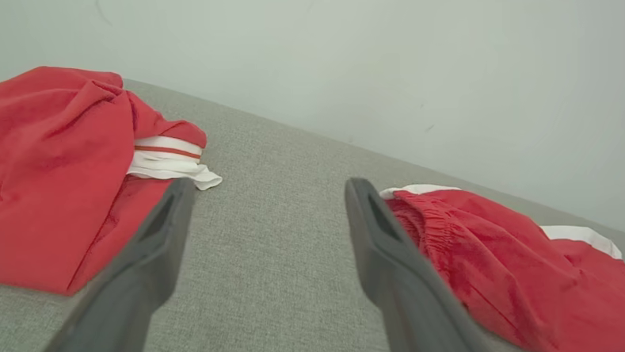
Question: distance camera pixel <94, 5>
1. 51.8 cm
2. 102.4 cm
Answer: 1. 51.8 cm

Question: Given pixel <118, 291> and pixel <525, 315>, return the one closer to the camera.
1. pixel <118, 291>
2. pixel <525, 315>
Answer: 1. pixel <118, 291>

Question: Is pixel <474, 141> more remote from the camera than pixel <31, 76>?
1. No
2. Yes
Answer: 2. Yes

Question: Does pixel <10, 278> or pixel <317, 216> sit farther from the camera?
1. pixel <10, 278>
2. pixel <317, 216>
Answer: 2. pixel <317, 216>

